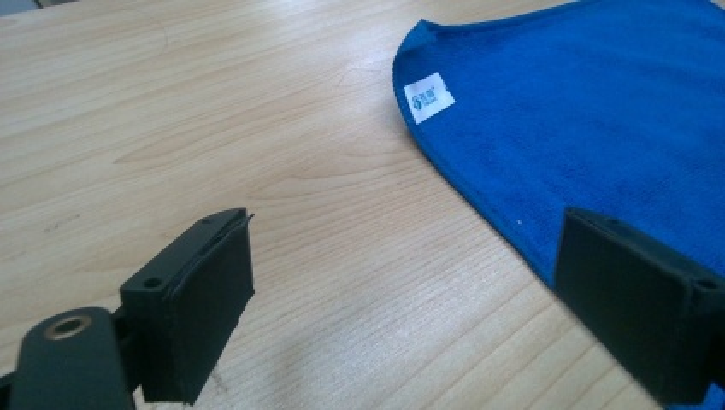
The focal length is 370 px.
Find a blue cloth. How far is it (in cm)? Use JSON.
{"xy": [582, 123], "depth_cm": 21.0}
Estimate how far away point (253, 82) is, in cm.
22.4
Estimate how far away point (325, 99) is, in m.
0.216
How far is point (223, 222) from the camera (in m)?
0.088
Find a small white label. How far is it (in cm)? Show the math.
Pixel: (430, 98)
Opposite edges: (419, 81), (435, 113)
Size in pixels = √((435 - 419)² + (113 - 81)²) = 36 px
Actual size ≈ 2.0 cm
Depth = focal length × actual size / size in pixels = 370 × 2.0 / 36 = 20.6 cm
